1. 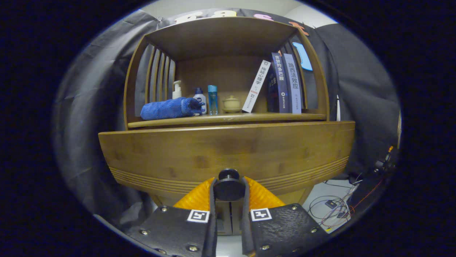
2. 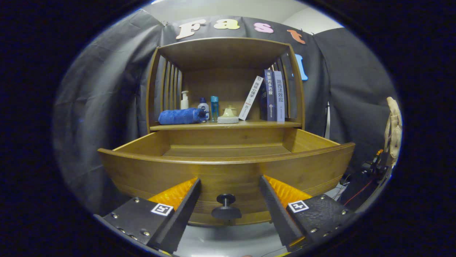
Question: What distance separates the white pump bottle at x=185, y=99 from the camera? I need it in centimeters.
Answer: 59.1

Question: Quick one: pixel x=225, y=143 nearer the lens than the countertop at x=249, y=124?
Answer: Nope

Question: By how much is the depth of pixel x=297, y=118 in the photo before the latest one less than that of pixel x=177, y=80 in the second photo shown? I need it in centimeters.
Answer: 34.1

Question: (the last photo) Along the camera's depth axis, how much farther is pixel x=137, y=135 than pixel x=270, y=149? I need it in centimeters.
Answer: 21.4

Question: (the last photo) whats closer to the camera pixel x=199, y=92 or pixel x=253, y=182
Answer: pixel x=253, y=182

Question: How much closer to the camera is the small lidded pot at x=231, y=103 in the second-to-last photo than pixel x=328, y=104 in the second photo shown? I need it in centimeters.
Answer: 34.4

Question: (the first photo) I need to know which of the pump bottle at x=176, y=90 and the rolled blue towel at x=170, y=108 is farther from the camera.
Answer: pump bottle

